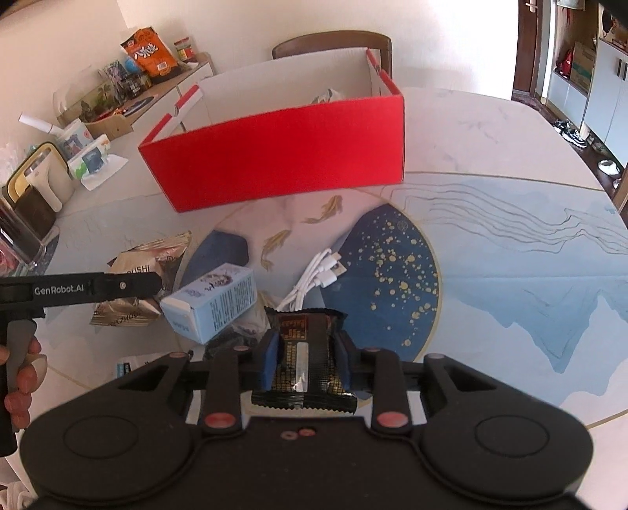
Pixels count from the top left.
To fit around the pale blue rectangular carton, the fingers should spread 1.7 inches.
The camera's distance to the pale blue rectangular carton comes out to 7.7 inches.
